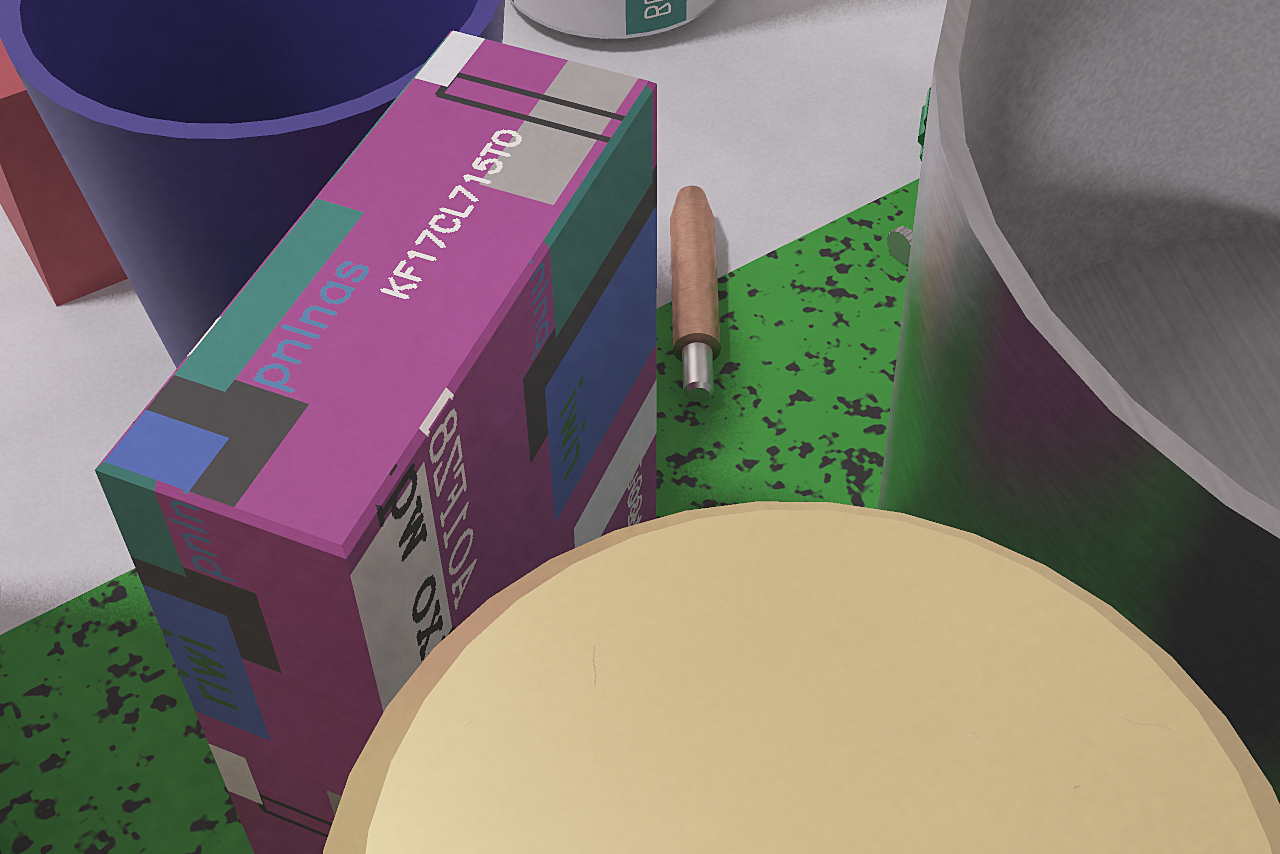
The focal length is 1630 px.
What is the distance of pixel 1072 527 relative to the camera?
18.2cm

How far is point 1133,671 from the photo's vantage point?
128 millimetres

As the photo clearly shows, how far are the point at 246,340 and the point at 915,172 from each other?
19.5 cm

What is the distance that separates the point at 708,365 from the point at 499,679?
0.546 ft

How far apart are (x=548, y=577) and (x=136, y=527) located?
0.055m

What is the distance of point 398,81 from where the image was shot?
0.214 m

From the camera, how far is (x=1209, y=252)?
311 mm

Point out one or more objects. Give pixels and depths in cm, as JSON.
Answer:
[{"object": "box", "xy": [401, 415], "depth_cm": 16.5}]

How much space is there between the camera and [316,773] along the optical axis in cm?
19.7

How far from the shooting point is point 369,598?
0.535 feet

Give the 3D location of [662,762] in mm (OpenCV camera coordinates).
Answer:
(2, 25, 123)

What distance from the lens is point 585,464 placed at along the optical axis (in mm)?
221

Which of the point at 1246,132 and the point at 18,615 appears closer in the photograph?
the point at 18,615

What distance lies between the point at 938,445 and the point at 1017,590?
3.11 inches

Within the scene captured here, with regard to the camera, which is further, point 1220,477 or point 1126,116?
point 1126,116

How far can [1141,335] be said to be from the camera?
0.975ft

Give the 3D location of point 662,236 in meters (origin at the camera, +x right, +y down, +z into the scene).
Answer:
(0.004, -0.038, 0.323)
